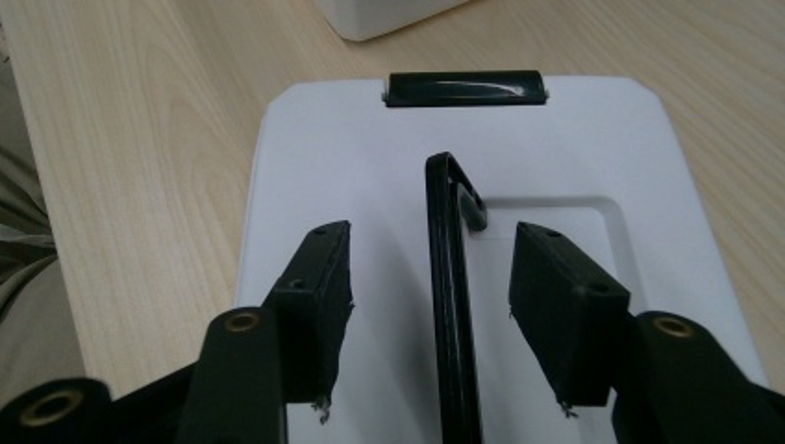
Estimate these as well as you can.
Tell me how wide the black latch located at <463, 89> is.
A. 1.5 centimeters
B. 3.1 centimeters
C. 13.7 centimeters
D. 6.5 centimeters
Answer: A. 1.5 centimeters
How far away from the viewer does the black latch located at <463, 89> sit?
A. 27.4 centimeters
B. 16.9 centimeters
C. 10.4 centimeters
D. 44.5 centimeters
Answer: B. 16.9 centimeters
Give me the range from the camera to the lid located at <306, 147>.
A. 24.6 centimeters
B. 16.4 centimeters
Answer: B. 16.4 centimeters
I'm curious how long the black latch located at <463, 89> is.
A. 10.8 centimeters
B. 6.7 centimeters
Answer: B. 6.7 centimeters
